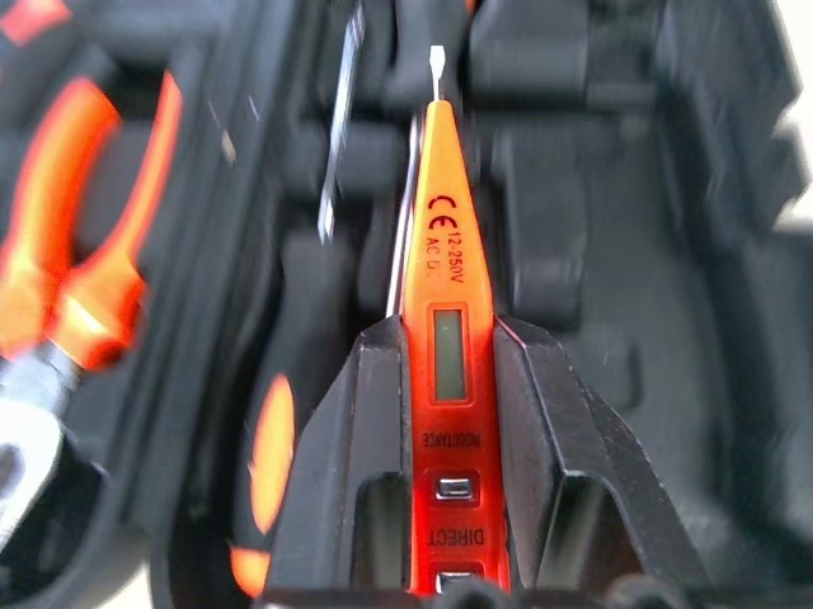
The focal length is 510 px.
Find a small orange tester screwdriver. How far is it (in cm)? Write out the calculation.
Pixel: (440, 268)
Edges: (445, 99), (458, 571)
Size in pixels = sqrt((458 - 445)^2 + (571 - 99)^2) = 472 px
True size: about 9.1 cm
Depth = focal length * true size / size in pixels = 510 * 9.1 / 472 = 9.8 cm
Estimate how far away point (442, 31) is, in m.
0.154
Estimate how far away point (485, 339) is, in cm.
9.0
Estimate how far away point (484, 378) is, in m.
0.087
